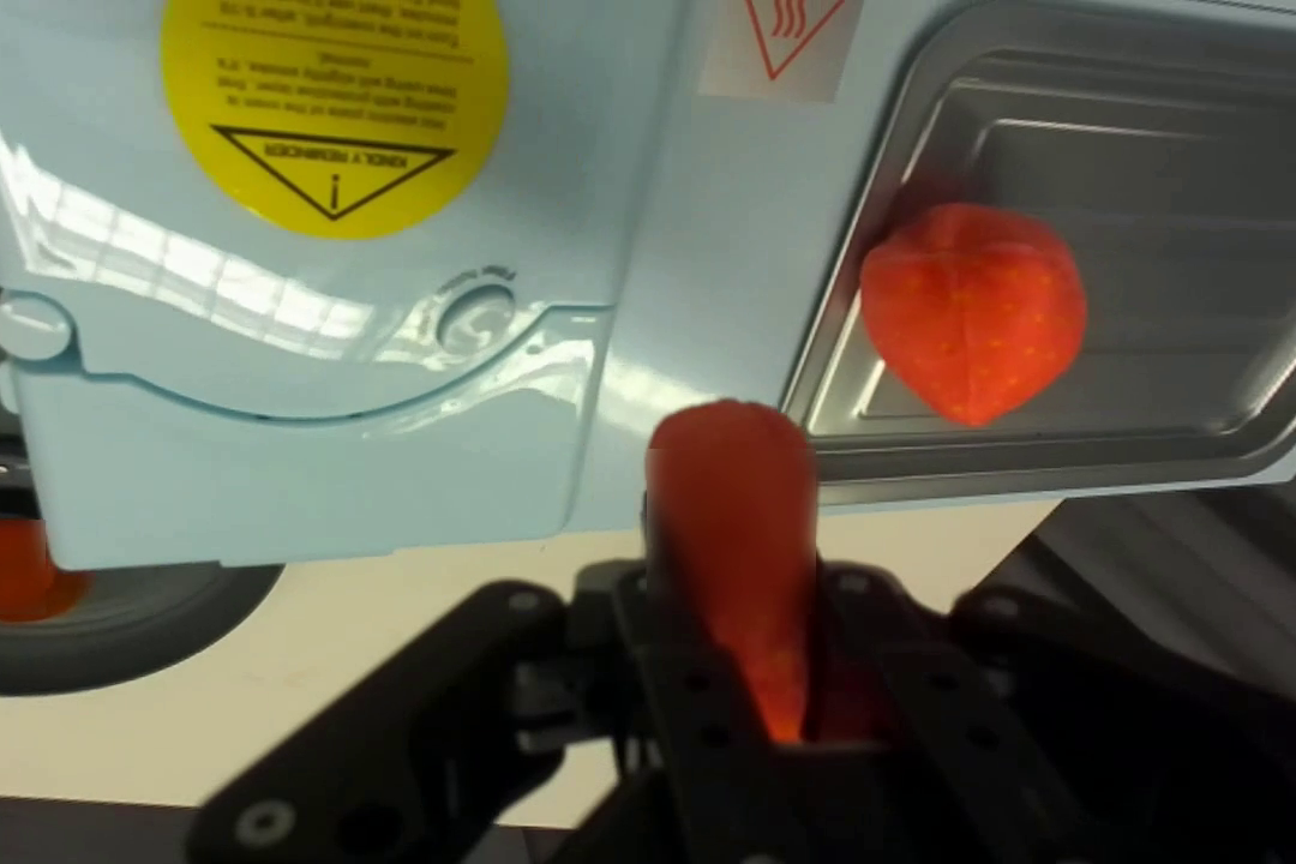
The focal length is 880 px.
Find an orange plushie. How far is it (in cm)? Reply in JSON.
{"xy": [972, 283], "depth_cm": 20.8}
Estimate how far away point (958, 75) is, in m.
0.208
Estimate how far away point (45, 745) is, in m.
0.570
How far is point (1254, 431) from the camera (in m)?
0.335
